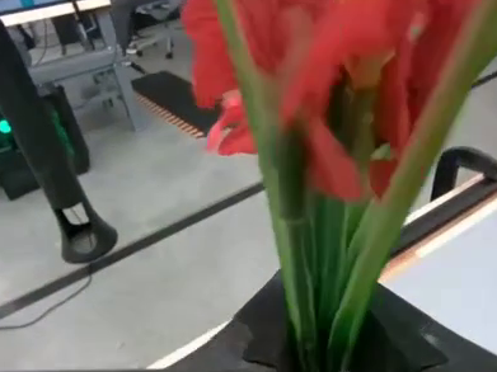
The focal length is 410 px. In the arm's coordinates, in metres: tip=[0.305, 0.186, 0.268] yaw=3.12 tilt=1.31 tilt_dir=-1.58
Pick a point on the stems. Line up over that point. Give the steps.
Stems: pixel (315, 288)
Spot straight below the gripper: (320, 287)
Offset right in the picture ≈ -0.003 m
Offset up in the picture ≈ -0.022 m
Picture right, in the arm's axes = (cos(yaw), sin(yaw)) = (cos(3.12), sin(3.12)) = (-1.000, 0.022)
Picture up, in the arm's axes = (-sin(yaw), cos(yaw)) = (-0.022, -1.000)
Move = offset right * picture right + offset up * picture up = -0.003 * (-1.000, 0.022) + (-0.022) * (-0.022, -1.000) = (0.003, 0.022) m
Goal = tip + move = (0.305, 0.186) + (0.003, 0.022) = (0.308, 0.208) m
Length of the move = sqrt(0.003^2 + 0.022^2) = 0.022 m
Lined up already (within 0.02 m)? 0.022 >= 0.02, so no
